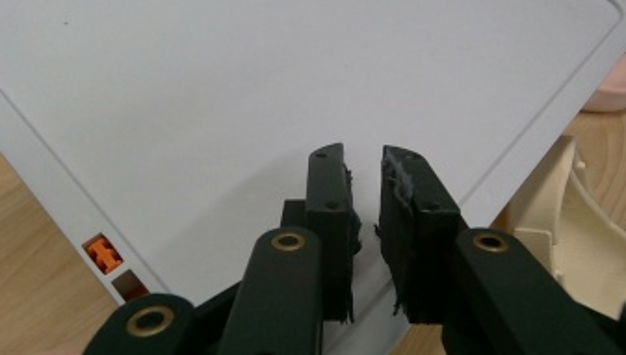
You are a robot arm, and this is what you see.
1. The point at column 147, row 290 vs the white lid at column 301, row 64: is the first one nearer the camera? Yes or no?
Yes
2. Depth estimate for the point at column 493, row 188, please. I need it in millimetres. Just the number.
117
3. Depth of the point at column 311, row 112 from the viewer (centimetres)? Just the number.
11.5
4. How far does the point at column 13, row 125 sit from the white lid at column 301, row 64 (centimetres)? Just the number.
8.6
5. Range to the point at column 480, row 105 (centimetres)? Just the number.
13.7
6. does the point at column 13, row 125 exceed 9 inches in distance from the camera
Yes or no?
No
